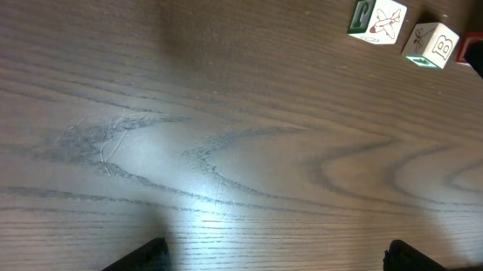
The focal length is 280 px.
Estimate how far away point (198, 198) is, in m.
0.259
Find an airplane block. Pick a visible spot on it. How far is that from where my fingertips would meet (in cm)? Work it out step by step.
Where the fingertips would meet: pixel (275, 254), depth: about 9.5 cm
Airplane block: pixel (379, 13), depth: about 22.1 cm
Ahead = object depth - fingertip depth = 22.1 - 9.5 = 12.6 cm
Right of the fingertips: about 8.1 cm
Down from the fingertips: about -14.4 cm
Straight-line distance = sqrt(ahead^2 + right^2 + down^2) = sqrt(12.6^2 + 8.1^2 + (-14.4)^2) = 20.8 cm
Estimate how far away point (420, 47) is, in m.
0.253
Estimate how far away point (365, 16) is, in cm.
22.9
